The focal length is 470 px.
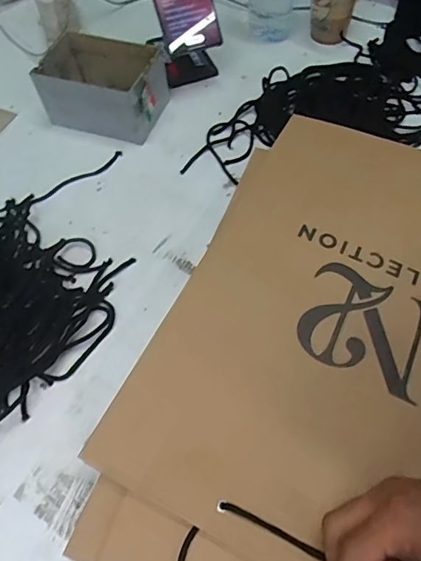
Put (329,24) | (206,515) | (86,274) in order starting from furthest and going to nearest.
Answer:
1. (329,24)
2. (86,274)
3. (206,515)

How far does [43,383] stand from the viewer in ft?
1.505

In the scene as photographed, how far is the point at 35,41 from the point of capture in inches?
29.11

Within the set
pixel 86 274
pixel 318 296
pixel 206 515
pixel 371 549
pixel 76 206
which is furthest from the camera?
pixel 76 206

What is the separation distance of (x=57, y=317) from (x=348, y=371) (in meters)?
0.289

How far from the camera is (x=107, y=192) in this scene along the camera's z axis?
0.574 metres

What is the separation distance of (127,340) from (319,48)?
52.8cm

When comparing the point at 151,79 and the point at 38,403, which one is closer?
the point at 38,403

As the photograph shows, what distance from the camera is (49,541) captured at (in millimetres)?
399

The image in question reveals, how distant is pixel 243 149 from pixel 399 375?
0.332 m

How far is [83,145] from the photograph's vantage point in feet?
2.002

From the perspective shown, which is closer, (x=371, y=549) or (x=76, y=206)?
(x=371, y=549)

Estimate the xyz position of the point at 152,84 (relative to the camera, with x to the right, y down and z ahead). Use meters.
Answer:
(-0.075, -0.251, 0.588)

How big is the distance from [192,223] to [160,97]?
19.8cm

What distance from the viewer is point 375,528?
0.969 feet

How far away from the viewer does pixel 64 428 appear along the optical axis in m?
0.440

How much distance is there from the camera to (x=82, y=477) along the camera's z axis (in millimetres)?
419

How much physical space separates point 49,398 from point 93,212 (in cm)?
21.7

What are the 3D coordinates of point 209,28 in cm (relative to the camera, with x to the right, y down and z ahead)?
(-0.1, -33.1, 59.1)

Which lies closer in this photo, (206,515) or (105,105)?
(206,515)

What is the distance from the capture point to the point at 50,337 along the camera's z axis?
1.567ft

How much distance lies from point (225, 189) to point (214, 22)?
0.755 ft

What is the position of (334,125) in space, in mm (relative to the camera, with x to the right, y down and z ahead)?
(146, -184, 534)
